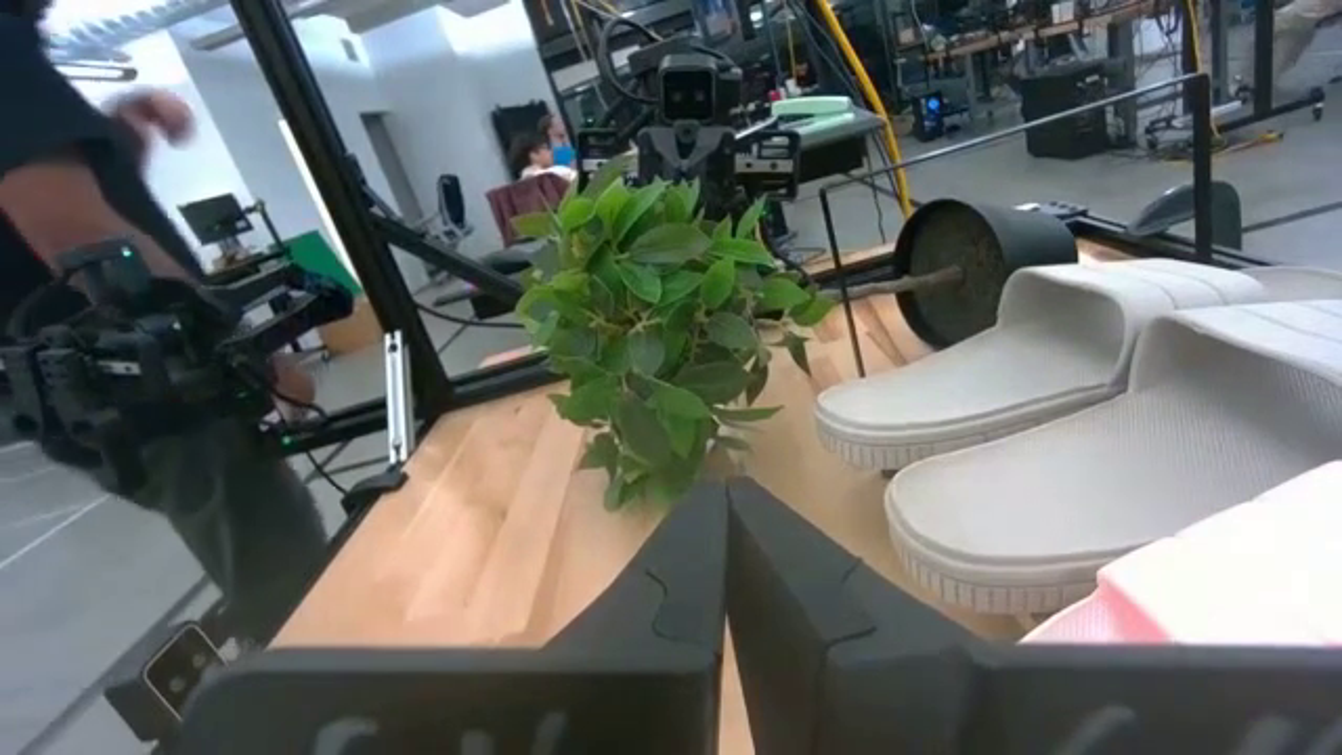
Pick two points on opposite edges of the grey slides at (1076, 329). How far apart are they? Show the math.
Actual size ≈ 20.5 cm
Edge pixels: (820, 422), (1236, 271)
Apparent size = √((1236 − 820)² + (422 − 271)²) = 443 px
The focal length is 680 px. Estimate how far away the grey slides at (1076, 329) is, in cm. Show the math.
Depth = focal length × actual size / apparent size = 680 × 20.5 / 443 = 31.5 cm
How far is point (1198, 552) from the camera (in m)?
0.186
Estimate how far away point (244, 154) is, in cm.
464.5
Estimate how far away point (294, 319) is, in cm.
91.0
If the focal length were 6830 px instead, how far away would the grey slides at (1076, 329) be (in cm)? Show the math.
Depth = focal length × actual size / apparent size = 6830 × 20.5 / 443 = 316.1 cm
